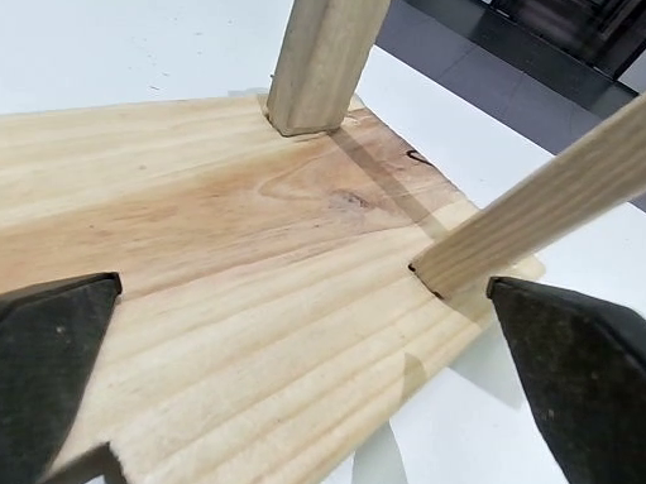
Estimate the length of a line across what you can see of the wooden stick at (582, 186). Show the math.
True span ≈ 1.8 cm
Opposite edges: (560, 155), (601, 213)
Span in pixels = √((601 - 560)² + (213 - 155)²) = 71 px
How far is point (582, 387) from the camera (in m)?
0.067
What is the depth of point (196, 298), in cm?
10.9
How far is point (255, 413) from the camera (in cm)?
9.4
